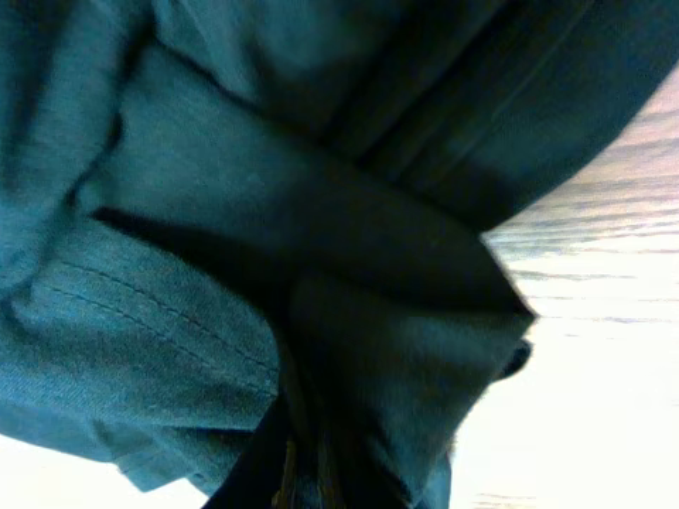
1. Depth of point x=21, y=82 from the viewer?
Maybe 110 mm.
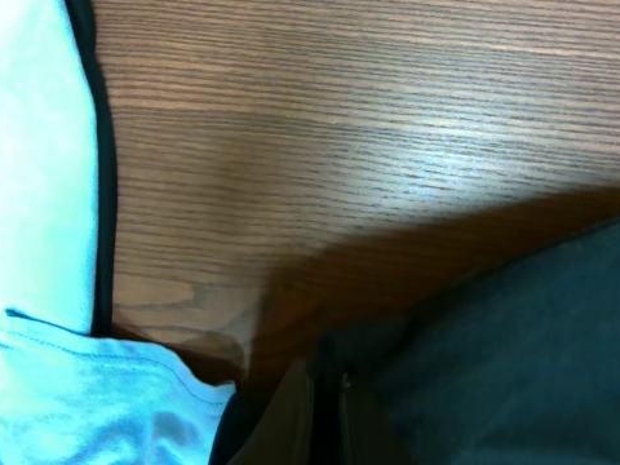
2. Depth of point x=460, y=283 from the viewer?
Maybe 212 mm.
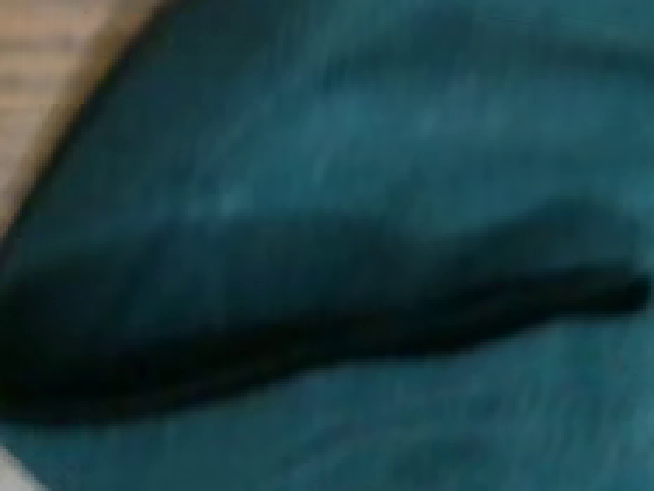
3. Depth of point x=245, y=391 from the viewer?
Maybe 145 mm.
